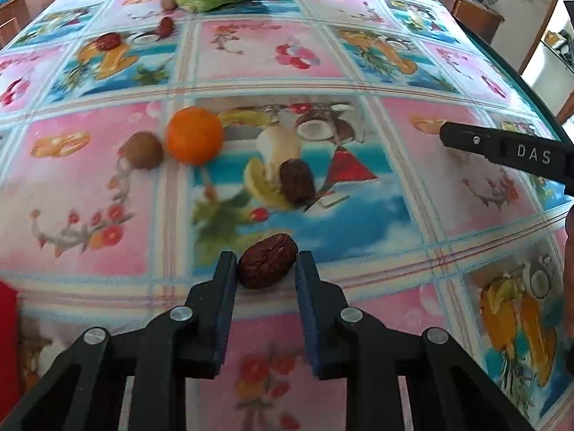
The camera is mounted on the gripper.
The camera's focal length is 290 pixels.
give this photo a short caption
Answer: gripper at a dried fruit on a patterned table
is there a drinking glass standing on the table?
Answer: no, there's no drinking glass on the table.
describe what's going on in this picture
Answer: a black gripper is reaching over a table, with a wrinkled, dark reddish-brown dried fruit between its fingers. an orange fruit, a round brown item and a few other small foods sit further back on a colorful fruit-print cloth. part of another black tool marked "das" pokes in from the right.
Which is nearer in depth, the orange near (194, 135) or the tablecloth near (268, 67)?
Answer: orange
